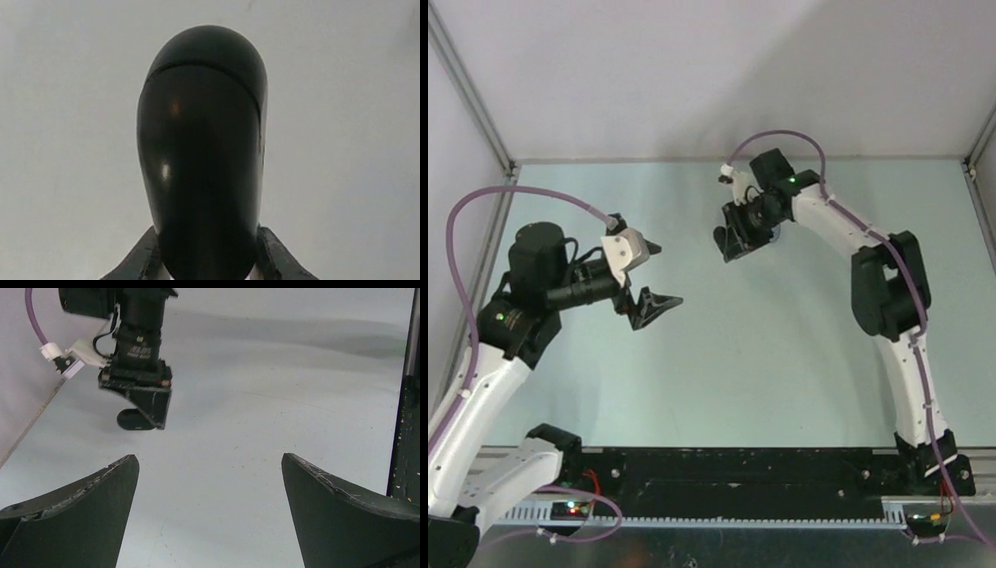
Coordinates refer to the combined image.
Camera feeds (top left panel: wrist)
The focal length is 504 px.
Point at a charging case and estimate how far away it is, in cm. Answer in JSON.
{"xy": [203, 147], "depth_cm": 9.1}
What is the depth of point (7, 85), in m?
0.261
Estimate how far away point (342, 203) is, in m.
0.195
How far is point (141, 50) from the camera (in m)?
0.216
